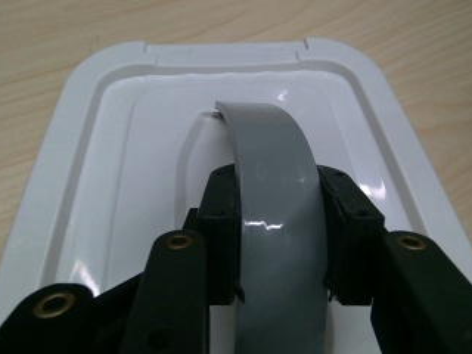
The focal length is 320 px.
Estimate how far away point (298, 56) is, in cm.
18.1
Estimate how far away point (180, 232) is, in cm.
7.4
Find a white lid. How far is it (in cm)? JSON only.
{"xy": [121, 148], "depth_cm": 15.8}
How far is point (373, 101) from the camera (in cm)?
16.9
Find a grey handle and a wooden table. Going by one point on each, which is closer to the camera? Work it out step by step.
Grey handle: at (273, 199), depth ~ 8.9 cm
Wooden table: at (11, 59), depth ~ 18.4 cm
Depths: 8.9 < 18.4
Closer to the camera: grey handle
